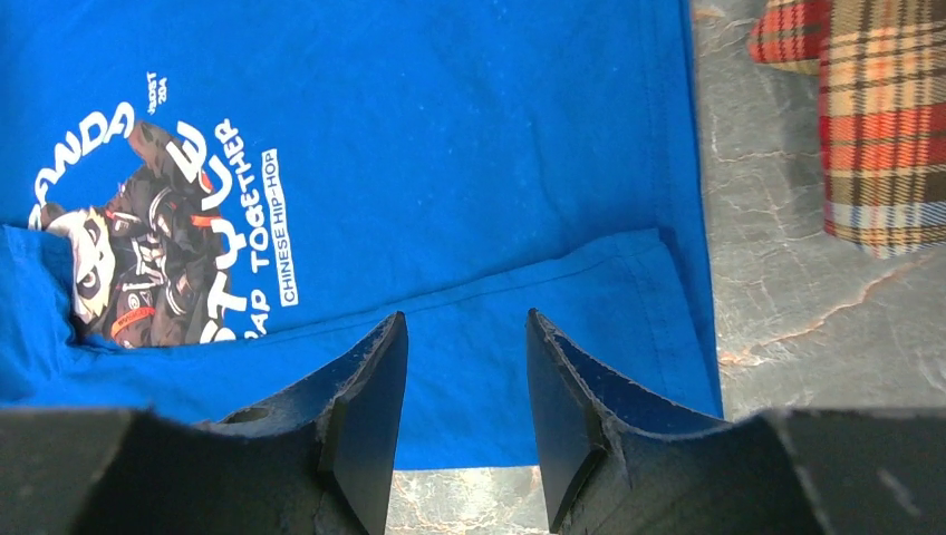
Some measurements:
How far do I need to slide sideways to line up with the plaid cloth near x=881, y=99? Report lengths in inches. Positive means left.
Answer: -4.8
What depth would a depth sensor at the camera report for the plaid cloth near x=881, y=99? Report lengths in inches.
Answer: 5.5
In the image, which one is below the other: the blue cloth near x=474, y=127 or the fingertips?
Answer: The fingertips
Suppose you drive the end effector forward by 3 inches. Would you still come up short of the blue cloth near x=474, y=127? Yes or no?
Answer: Yes
